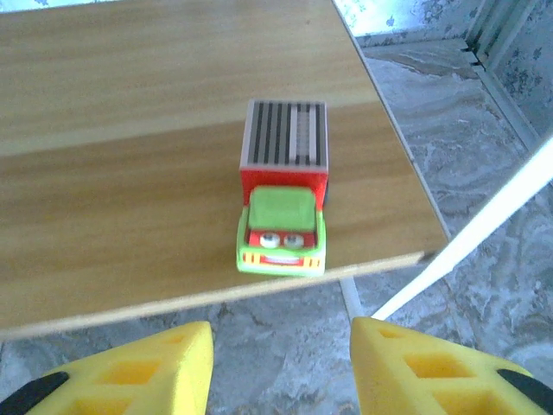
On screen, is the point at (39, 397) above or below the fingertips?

Below

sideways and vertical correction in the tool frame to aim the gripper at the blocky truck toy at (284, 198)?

Right 0.1 cm, up 3.1 cm

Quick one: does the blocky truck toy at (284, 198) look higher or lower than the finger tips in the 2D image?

Higher

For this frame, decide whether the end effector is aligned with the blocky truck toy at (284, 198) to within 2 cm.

Nope

